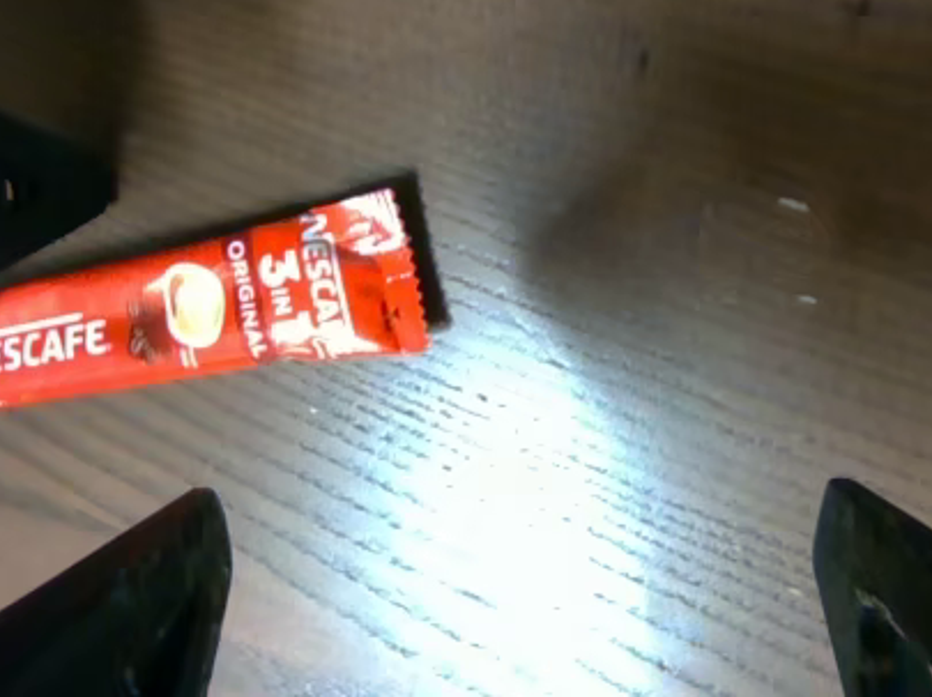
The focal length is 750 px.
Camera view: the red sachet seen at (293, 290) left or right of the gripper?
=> Left, no doubt.
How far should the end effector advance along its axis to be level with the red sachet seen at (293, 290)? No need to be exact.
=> 7 centimetres.
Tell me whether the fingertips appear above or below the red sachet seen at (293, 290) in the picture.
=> In the picture, the fingertips are below the red sachet seen at (293, 290).
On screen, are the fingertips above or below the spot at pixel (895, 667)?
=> The fingertips appear above the spot at pixel (895, 667) in the picture.
